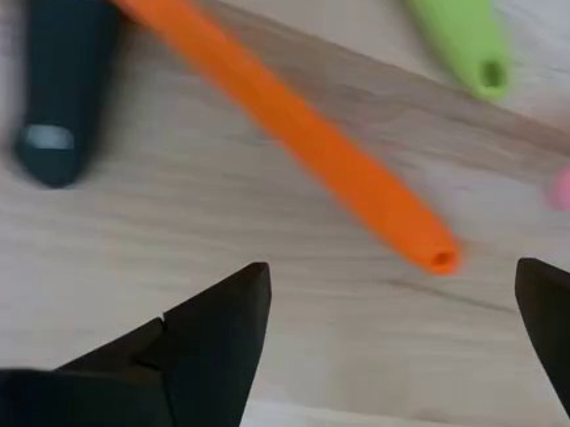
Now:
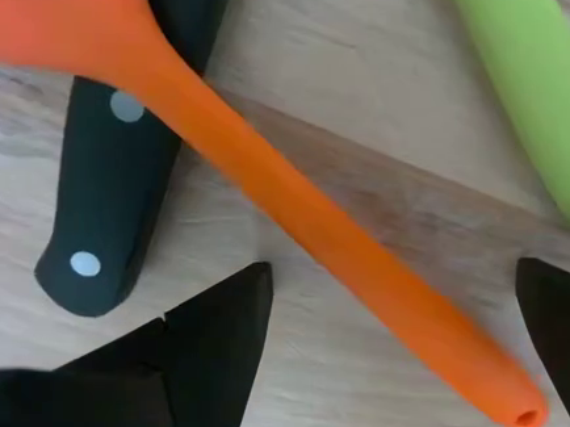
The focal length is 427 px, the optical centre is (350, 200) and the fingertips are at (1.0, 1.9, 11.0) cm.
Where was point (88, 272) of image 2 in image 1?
[62, 145]
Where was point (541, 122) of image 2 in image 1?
out of view
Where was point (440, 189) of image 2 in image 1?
[354, 63]
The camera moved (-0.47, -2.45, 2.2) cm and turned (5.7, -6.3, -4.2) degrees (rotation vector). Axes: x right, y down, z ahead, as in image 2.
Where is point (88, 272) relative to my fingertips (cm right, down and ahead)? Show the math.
In image 1: (62, 145)
Lens distortion: small
Corrected for the turn = (62, 145) rotated by (-5.7, 6.3, 4.2) degrees = (131, 172)
Parallax in y = 172 − 272 = -100 px
Pixels from centre = 172 − 200 = -28 px
Depth = (focal length × move down − pixels from centre × move ahead) / parallax = (427 × (-2.45) − (-28) × 2.2) / (-100) = (-1046.15 − (-61.6)) / (-100) = -984.55 / (-100) = 9.8 cm
Right of the camera = (x − centre x) × depth / focal length = (88 − 350) × 9.8 / 427 = -6.0 cm
Down from the camera = (y − centre y) × depth / focal length = (272 − 200) × 9.8 / 427 = 1.7 cm
Offset = (right, down, depth) − fingertips = (-6.0, 1.7, 9.8) − (1.0, 1.9, 11.0) = (-7.0, -0.2, -1.2) cm
Would the fingertips close on that exact spot? no
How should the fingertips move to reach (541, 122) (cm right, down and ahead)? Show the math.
In image 1: out of view, so can't triangulate
Depth by eye ≈ 9.1 cm
Right of the camera = (x − centre x) × depth / focal length = (541 − 350) × 9.1 / 427 = 4.1 cm
Down from the camera = (y − centre y) × depth / focal length = (122 − 200) × 9.1 / 427 = -1.7 cm
Offset = (right, down, depth) − fingertips = (4.1, -1.7, 9.1) − (1.0, 1.9, 11.0) = (3.1, -3.6, -1.9) cm
Would the fingertips close on that exact spot? no
